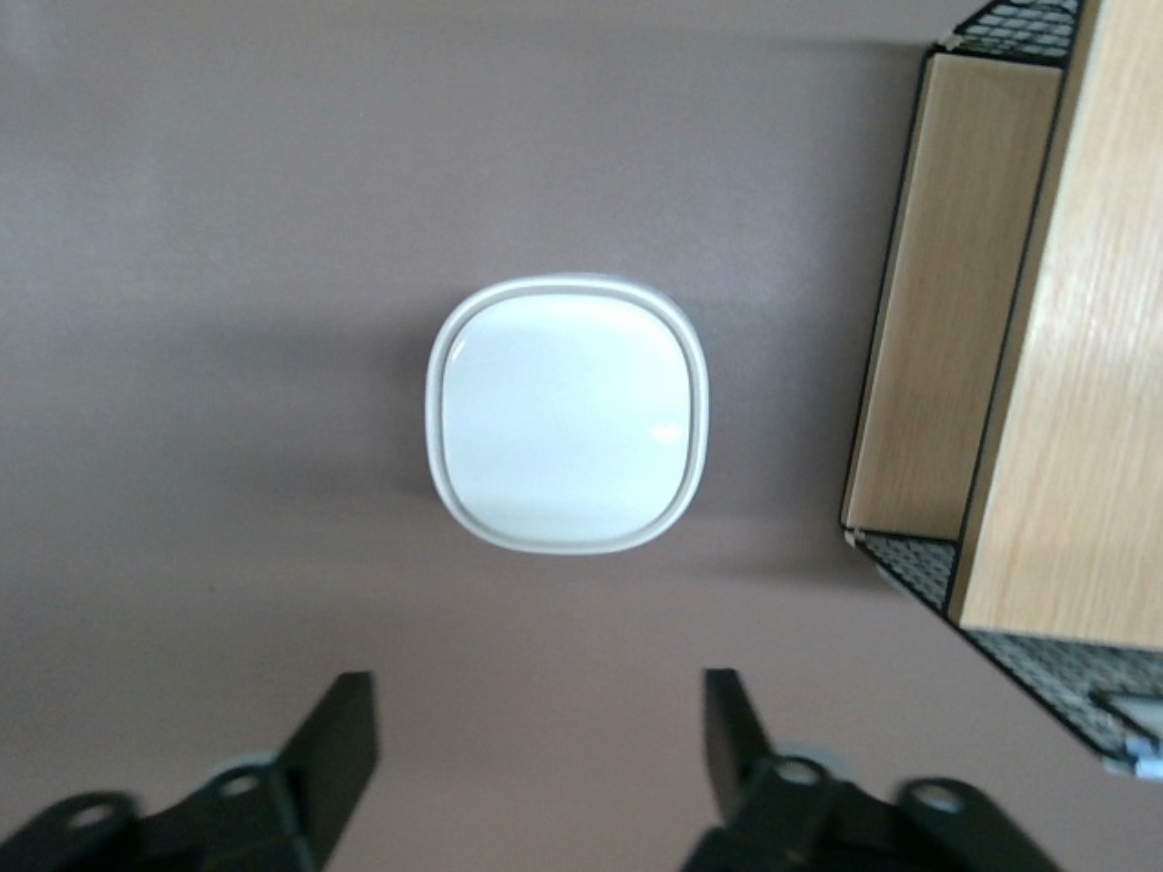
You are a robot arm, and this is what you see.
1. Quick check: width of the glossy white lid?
13.0 cm
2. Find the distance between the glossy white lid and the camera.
32.5 cm
